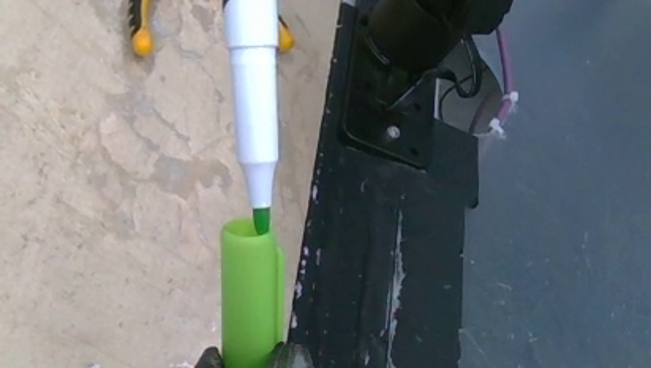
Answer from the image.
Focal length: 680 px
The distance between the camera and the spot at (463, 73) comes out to 0.547 m.
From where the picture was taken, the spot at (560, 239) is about 0.509 m away.
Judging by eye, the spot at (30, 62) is 0.384 m from the camera.
